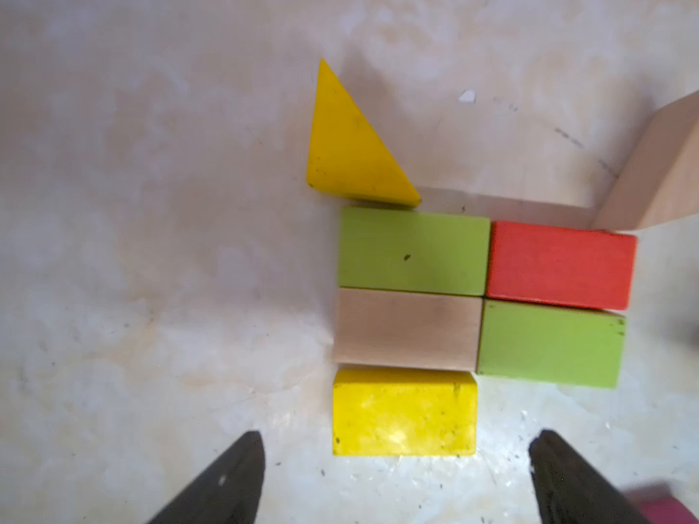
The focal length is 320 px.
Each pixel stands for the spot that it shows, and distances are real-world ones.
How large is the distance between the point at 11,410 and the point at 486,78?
9.87 inches

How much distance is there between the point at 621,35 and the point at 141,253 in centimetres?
22.6

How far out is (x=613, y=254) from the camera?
4.64 inches

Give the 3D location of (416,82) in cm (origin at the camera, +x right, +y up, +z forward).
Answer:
(2.9, 7.2, 13.8)

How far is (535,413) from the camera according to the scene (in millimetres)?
141

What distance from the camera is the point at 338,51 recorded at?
0.462 feet

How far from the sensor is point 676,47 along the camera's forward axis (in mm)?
123

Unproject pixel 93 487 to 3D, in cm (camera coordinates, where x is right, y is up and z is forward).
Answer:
(-11.5, -9.7, 16.8)

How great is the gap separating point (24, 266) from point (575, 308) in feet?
0.78

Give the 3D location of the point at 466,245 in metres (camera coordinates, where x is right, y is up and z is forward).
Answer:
(0.047, 0.006, 0.125)

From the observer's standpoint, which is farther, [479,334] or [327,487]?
[327,487]

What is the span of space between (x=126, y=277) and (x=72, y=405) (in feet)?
0.20

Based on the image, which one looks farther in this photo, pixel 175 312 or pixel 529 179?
pixel 175 312

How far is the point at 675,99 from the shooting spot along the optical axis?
0.12 metres

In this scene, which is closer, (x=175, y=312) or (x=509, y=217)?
(x=509, y=217)

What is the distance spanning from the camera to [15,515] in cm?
17.3

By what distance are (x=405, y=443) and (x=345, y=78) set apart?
0.15 meters

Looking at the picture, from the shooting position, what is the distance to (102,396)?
6.45 inches

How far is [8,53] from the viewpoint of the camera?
0.16 m

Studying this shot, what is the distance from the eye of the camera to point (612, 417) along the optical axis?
0.446ft

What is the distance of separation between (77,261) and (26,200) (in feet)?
0.10
